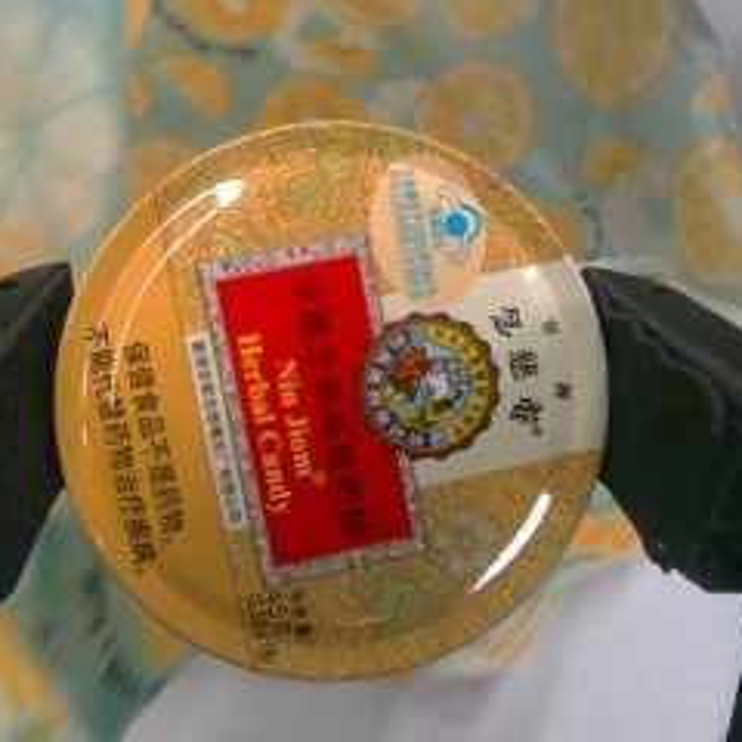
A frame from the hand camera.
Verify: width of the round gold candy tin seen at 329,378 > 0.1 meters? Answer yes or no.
No

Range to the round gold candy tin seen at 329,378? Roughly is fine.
8 centimeters

